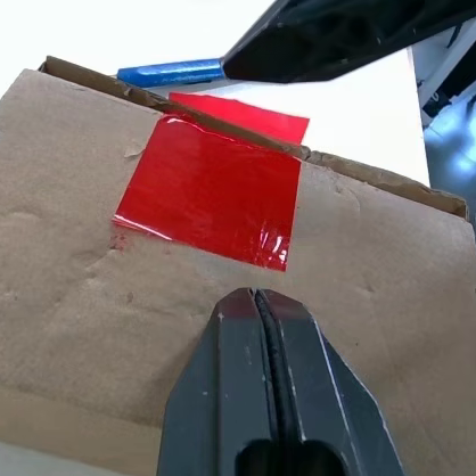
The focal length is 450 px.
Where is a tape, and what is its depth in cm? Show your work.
Location: (212, 191)
Endpoints: (137, 166), (293, 215)
Size in the image = √((293 − 137)² + (215 − 166)²) = 164 px
Actual size ≈ 4.5 cm
Depth = focal length × actual size ÷ size in the image = 450 × 4.5 ÷ 164 = 12.3 cm
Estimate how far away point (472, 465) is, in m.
0.10
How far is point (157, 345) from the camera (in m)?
0.10
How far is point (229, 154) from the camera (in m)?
0.13
